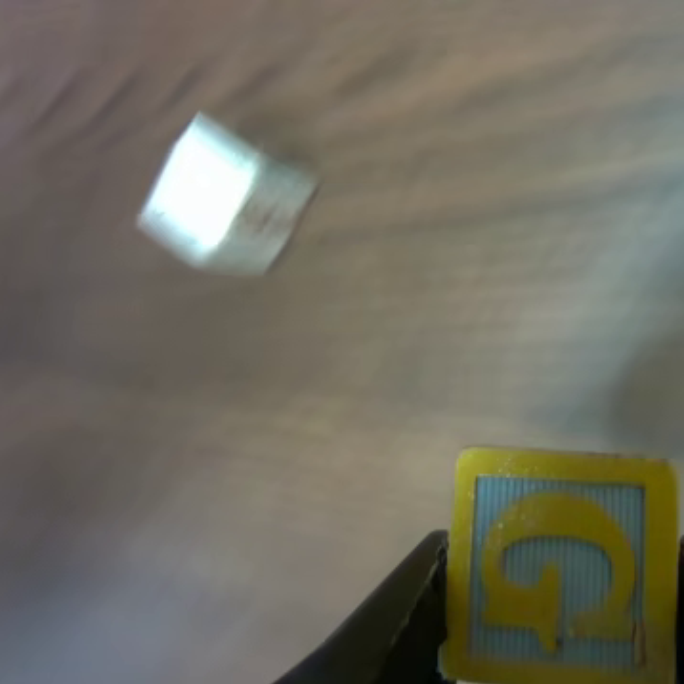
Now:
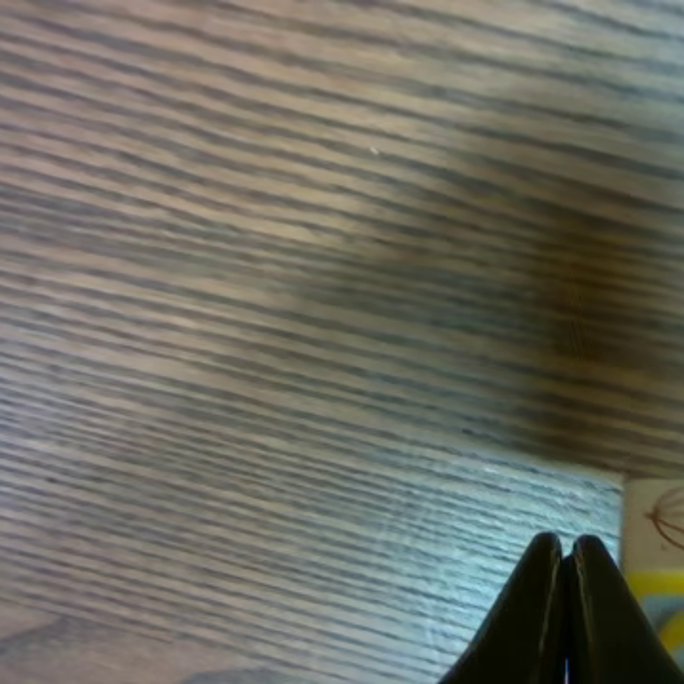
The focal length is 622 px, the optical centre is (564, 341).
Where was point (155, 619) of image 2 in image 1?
out of view
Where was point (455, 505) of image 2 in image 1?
out of view
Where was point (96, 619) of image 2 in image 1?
out of view
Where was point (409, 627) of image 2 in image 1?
out of view
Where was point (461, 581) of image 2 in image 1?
out of view
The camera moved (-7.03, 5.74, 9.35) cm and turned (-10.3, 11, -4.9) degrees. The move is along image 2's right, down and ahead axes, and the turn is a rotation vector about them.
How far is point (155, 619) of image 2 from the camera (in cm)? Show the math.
Same point in image 1: out of view, so can't triangulate
Depth by eye ≈ 13.3 cm
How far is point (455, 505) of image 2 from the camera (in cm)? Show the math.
Same point in image 1: out of view, so can't triangulate
Depth by eye ≈ 12.0 cm
